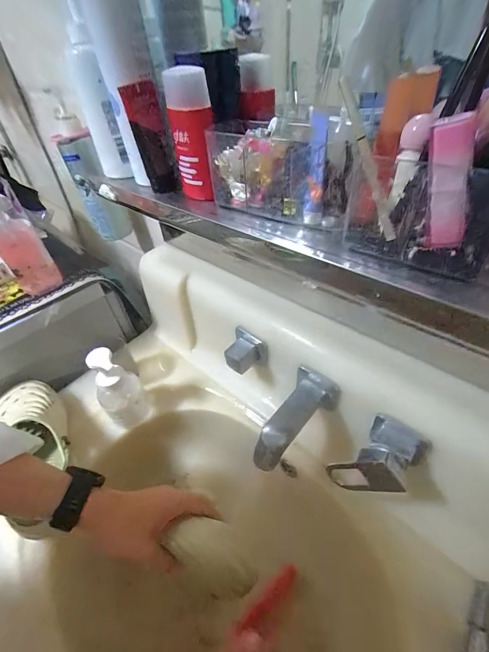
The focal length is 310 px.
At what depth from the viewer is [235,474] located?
595mm

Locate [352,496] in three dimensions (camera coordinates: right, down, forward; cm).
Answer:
(15.0, 23.7, 43.0)

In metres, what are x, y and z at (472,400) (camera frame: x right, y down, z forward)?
(0.232, 0.076, 0.315)

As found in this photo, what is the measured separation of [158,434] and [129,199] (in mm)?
422

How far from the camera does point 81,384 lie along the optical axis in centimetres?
56.6

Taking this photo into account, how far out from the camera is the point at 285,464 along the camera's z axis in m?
0.48

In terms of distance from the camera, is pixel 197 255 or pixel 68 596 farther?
pixel 197 255

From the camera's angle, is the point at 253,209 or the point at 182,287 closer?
the point at 253,209

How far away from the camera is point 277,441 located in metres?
0.35

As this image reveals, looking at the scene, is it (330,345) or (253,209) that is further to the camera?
(330,345)

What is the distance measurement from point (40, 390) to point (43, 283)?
19.8 centimetres

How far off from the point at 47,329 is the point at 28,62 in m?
0.53

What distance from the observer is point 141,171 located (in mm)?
384

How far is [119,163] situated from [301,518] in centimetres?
64.7

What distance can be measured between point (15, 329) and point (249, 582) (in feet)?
1.74

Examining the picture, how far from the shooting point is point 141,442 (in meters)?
0.59

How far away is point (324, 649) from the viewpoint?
403 mm

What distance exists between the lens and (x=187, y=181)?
0.35 metres

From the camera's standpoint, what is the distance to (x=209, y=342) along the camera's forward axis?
1.870ft

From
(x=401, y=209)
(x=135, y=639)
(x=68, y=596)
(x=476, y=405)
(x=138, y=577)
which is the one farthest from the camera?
(x=138, y=577)

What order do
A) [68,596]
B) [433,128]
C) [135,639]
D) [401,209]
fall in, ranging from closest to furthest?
[433,128]
[401,209]
[68,596]
[135,639]

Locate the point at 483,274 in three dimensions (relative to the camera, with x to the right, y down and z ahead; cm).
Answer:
(16.2, -3.5, 20.9)

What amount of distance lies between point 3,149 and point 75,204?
1.380 ft
